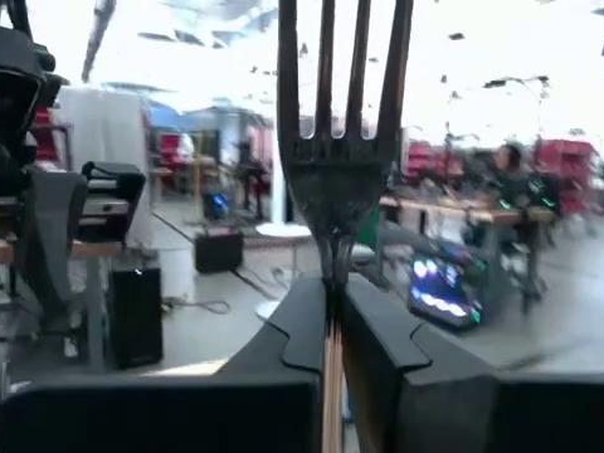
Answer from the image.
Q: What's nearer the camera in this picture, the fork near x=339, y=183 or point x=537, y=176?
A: The fork near x=339, y=183
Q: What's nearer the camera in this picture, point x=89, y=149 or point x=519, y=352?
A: Point x=519, y=352
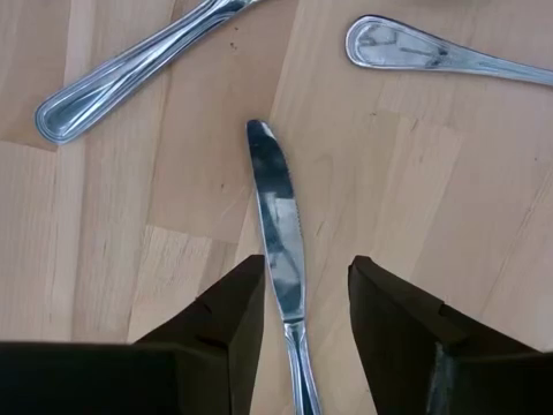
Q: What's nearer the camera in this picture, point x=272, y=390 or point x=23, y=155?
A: Point x=23, y=155
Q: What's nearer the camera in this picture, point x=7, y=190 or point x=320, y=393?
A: Point x=7, y=190
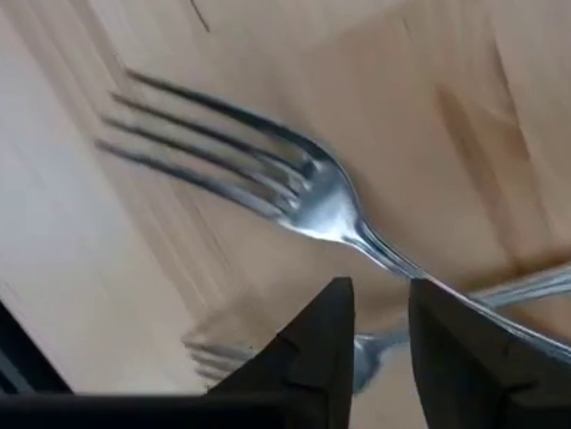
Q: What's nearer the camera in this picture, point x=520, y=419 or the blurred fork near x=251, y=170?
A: Point x=520, y=419
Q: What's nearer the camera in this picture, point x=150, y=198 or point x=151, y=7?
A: Point x=151, y=7
